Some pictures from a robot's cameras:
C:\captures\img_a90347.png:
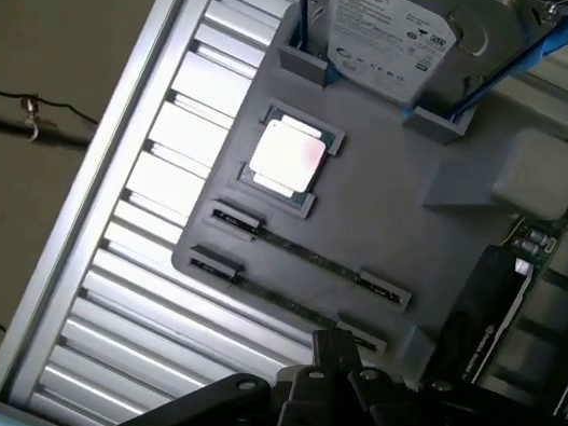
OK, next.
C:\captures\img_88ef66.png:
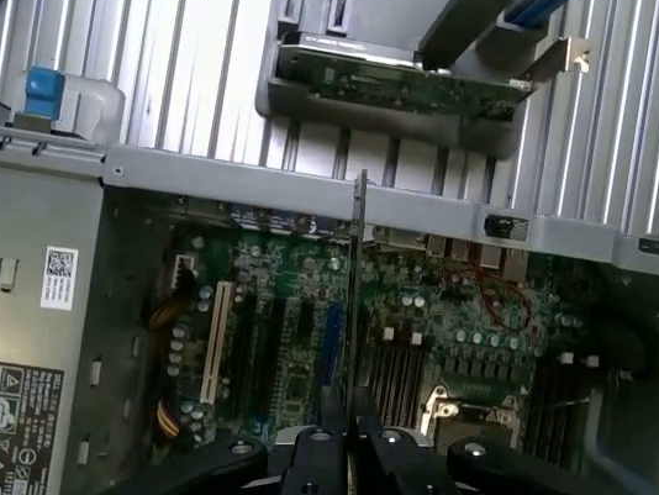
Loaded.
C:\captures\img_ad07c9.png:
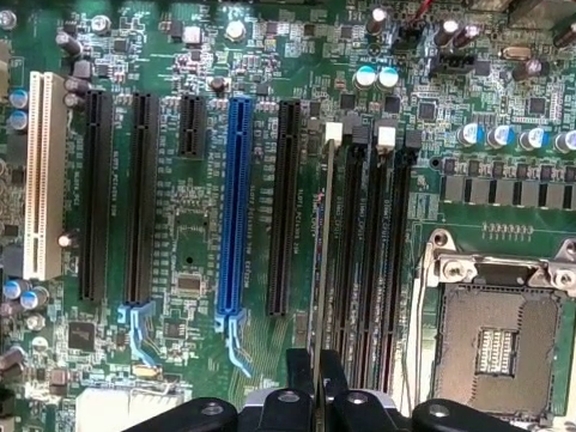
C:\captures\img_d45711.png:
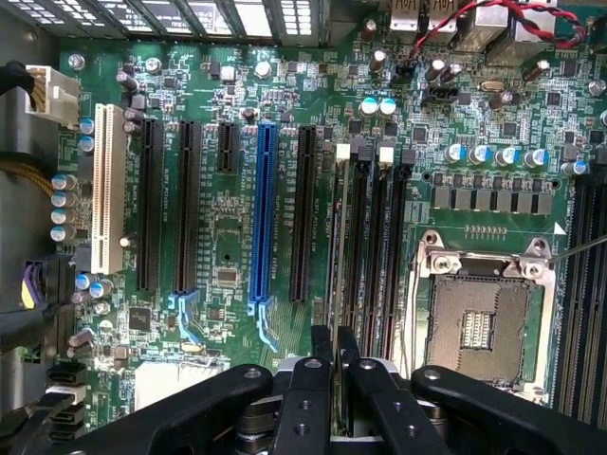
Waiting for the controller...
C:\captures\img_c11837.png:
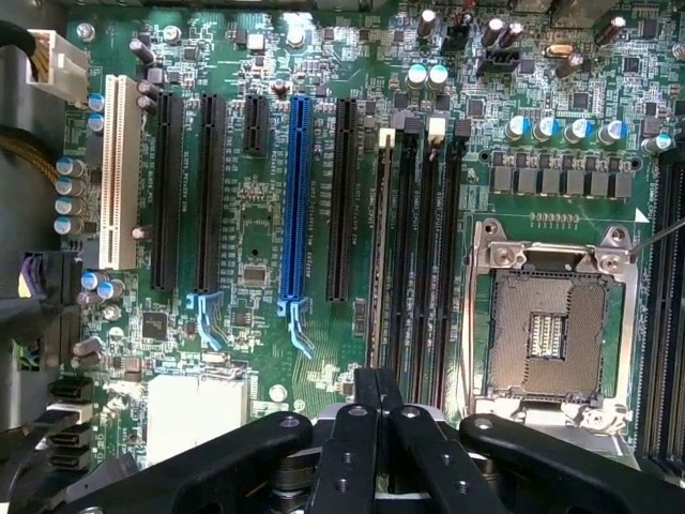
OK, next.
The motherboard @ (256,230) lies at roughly 19.7 cm from the camera.
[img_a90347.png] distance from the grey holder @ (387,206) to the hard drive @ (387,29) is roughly 12.5 cm
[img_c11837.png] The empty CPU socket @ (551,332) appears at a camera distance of 18.9 cm.
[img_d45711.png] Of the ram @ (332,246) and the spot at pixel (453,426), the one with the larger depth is the ram @ (332,246).
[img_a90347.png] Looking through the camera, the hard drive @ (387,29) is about 20.3 cm away.
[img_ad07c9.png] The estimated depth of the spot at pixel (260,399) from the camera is 11.7 cm.
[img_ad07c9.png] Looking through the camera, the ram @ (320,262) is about 20.0 cm away.
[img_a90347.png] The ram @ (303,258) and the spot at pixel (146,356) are 13.9 cm apart.
